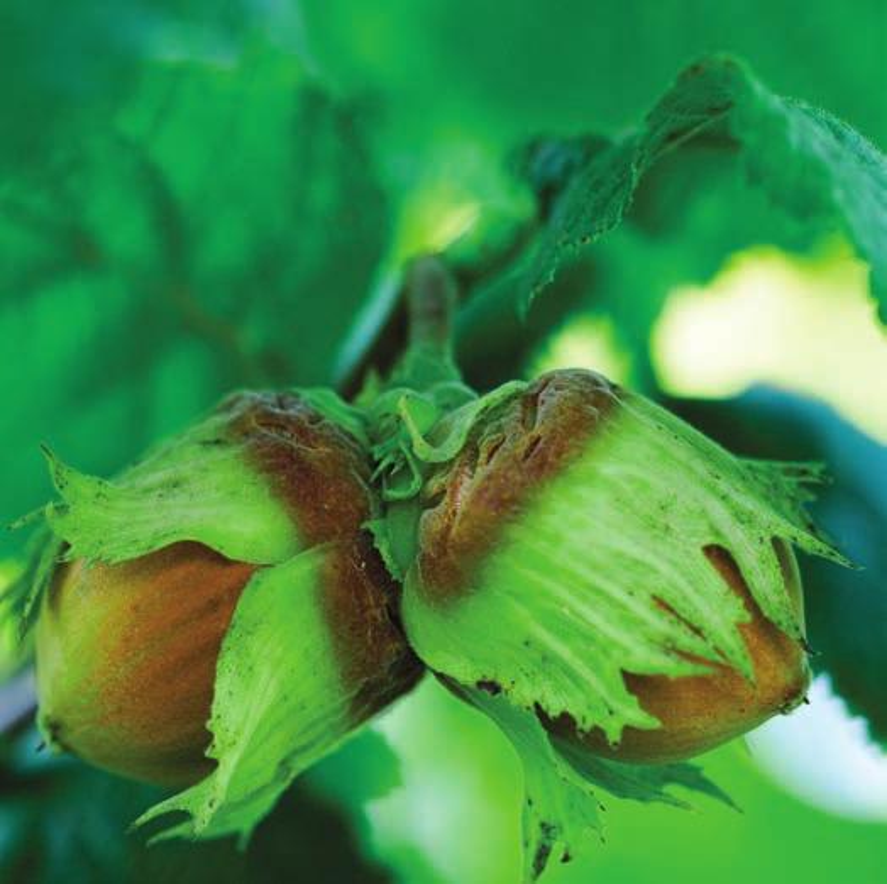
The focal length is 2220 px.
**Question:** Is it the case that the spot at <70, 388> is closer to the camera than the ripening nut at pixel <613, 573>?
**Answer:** No

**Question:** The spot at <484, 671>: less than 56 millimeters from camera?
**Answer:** No

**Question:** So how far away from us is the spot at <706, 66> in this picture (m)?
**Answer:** 0.110 meters

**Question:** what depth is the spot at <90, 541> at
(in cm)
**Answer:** 10.9 centimeters

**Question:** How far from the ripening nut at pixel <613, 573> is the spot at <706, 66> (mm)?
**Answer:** 26 millimeters

